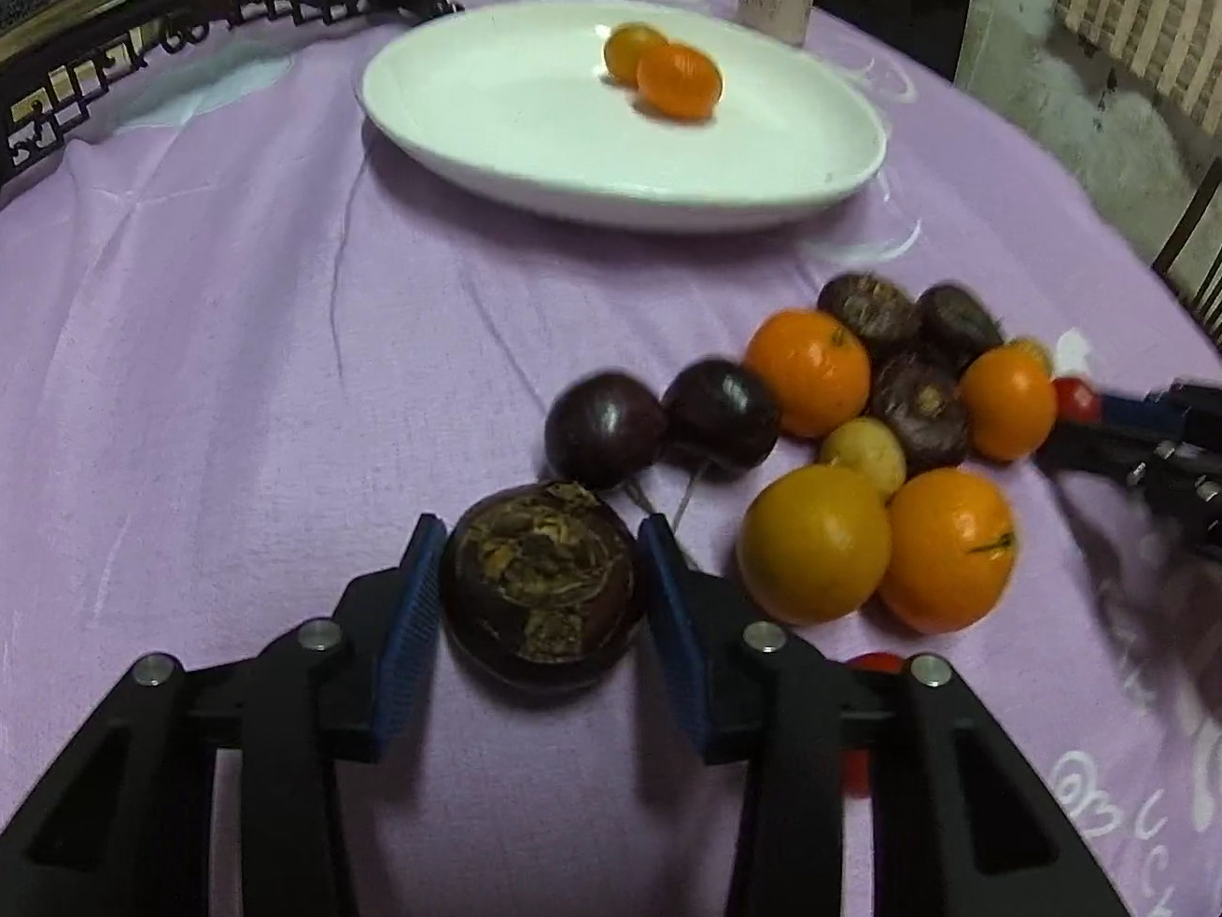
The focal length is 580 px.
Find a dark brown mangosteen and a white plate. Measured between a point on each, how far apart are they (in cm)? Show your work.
Dark brown mangosteen: pixel (540, 596), depth ≈ 10.0 cm
White plate: pixel (521, 143), depth ≈ 24.9 cm
Offset in the image plane ≈ 14.9 cm
Depth offset = 24.9 - 10.0 = 14.9 cm
Straight-line distance = √(offset in the image plane² + depth offset²) = √(14.9² + 14.9²) = 21.1 cm
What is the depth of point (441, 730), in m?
0.105
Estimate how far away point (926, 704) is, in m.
0.056
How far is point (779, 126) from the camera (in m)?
0.273
